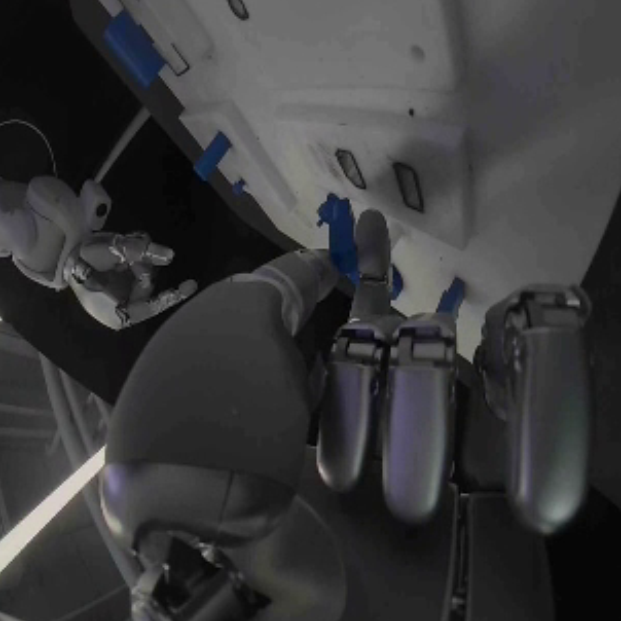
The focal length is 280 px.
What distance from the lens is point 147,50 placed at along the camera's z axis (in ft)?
0.57

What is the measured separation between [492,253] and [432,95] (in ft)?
0.22

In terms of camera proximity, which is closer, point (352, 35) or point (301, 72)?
point (352, 35)

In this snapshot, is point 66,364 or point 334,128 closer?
point 334,128

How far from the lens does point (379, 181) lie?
125 mm

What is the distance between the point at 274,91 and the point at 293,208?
0.402ft

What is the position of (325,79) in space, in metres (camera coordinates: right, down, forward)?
(0.006, -0.072, 0.094)

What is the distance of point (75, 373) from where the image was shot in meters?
0.95

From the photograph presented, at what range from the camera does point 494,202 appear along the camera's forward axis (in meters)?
0.09

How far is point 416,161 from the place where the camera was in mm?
95

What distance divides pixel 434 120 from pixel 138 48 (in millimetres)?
244

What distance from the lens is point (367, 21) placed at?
0.06 meters

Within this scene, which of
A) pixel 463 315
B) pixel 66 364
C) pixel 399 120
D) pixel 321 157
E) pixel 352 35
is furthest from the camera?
pixel 66 364

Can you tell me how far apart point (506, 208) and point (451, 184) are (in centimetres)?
2.4

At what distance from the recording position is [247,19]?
3.62 inches

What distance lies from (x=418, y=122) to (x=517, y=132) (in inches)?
1.42

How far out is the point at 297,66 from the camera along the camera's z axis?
99 mm

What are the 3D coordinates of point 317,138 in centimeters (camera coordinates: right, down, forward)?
(0.4, -7.1, 13.4)

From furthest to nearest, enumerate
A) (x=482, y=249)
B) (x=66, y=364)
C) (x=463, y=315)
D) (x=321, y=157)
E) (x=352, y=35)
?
1. (x=66, y=364)
2. (x=463, y=315)
3. (x=321, y=157)
4. (x=482, y=249)
5. (x=352, y=35)

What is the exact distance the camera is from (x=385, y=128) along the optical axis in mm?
96

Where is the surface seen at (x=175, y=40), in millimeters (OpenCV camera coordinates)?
(-82, -130, 125)

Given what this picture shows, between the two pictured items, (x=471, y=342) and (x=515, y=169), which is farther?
(x=471, y=342)

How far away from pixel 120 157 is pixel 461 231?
1256mm
